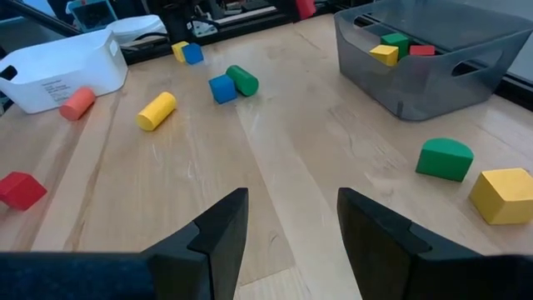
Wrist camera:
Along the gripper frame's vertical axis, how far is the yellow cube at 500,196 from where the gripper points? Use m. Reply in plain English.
The up/down move of the end effector in its own frame that lines it up with the yellow cube at 500,196 is 0.042 meters down.
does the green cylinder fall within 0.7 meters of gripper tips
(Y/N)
Y.
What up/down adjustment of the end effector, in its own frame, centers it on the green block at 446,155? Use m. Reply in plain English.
For the arm to point straight at the green block at 446,155, its up/down shift in the end effector's frame is 0.028 meters down.
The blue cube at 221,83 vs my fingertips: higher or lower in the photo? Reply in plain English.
In the photo, the blue cube at 221,83 appears higher than the fingertips.
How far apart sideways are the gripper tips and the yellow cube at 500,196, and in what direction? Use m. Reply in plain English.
Maybe 0.157 meters right.
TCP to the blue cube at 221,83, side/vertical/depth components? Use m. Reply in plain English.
You'd move 0.080 meters left, 0.010 meters up and 0.311 meters forward.
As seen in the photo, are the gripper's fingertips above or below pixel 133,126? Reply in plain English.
In the photo, the gripper's fingertips are below pixel 133,126.
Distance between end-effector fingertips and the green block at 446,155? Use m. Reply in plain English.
The green block at 446,155 is 0.189 meters away.
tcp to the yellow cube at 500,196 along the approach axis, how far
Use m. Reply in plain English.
Roughly 0.073 meters.
